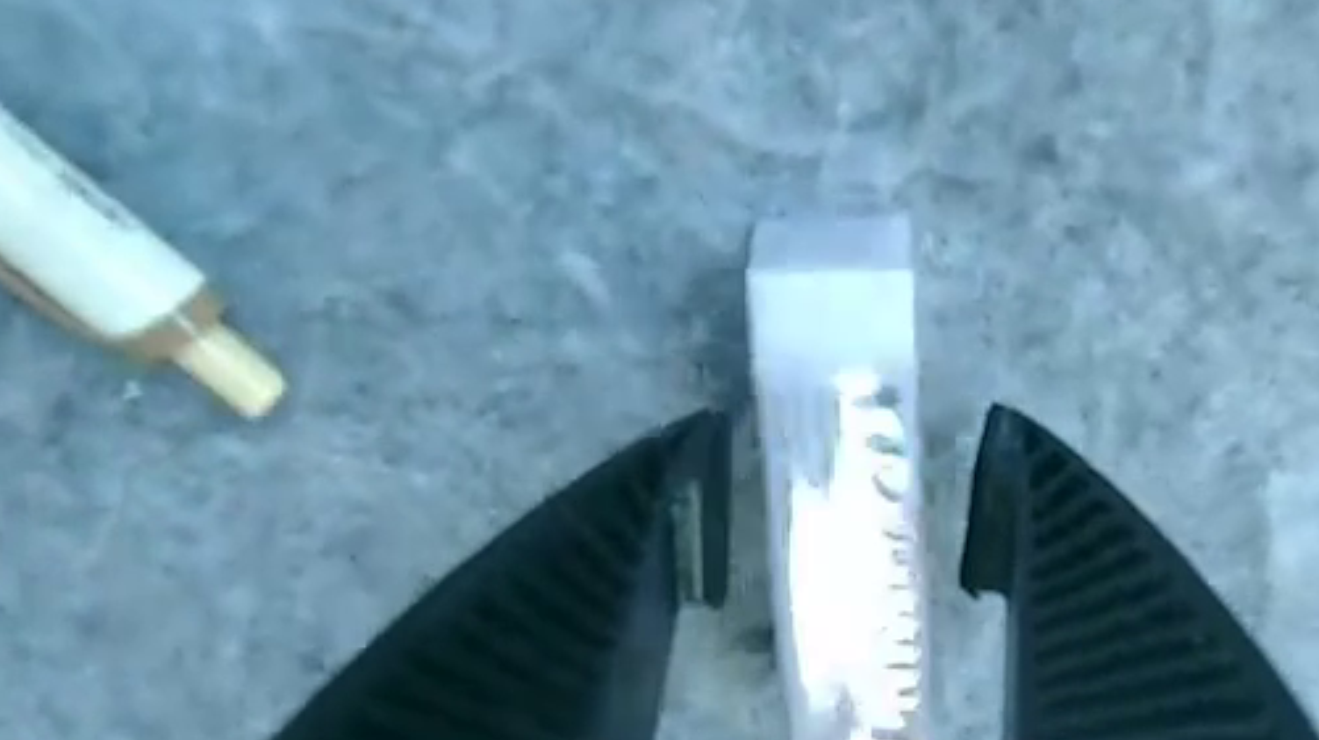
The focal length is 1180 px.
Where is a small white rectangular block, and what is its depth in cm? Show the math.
Pixel: (835, 593)
Opposite edges: (767, 504), (922, 496)
Size in the image = sqrt((922 - 767)**2 + (504 - 496)**2) = 155 px
Physical size ~ 1.5 cm
Distance = focal length * physical size / size in the image = 1180 * 1.5 / 155 = 11.4 cm
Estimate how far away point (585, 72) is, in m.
0.12
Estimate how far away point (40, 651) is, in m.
0.14
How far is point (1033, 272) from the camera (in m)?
0.12
